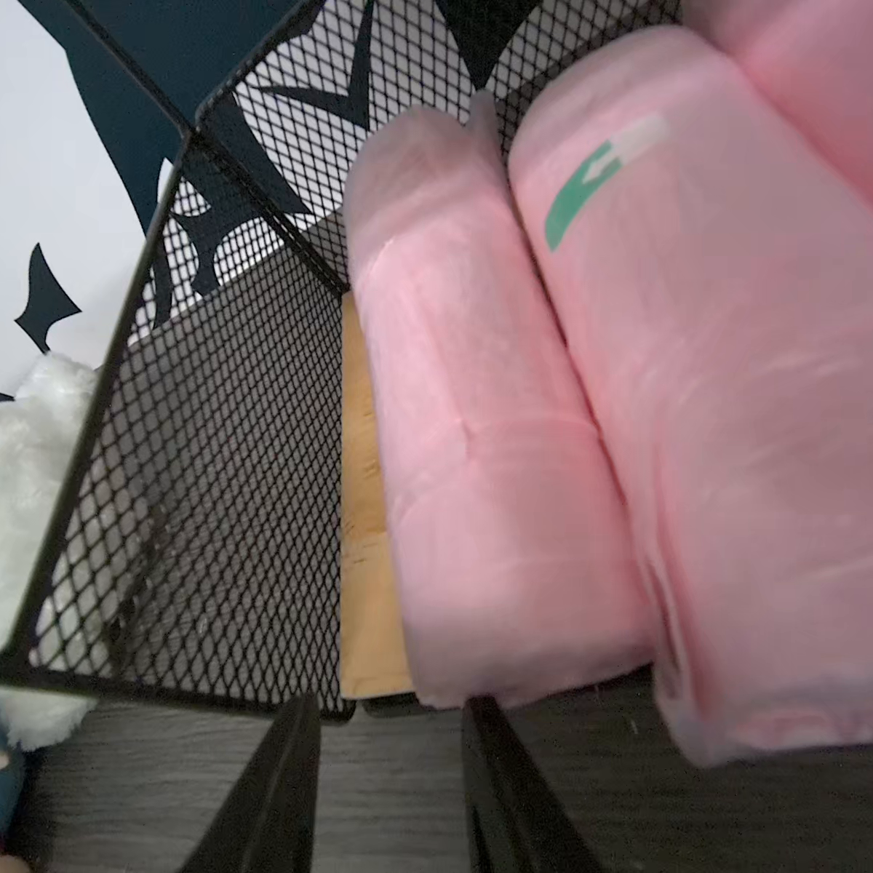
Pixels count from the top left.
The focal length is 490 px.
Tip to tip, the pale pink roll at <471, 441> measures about 135 millimetres.
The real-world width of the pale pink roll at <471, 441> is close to 42 millimetres.
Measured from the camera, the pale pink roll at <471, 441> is 90 millimetres away.
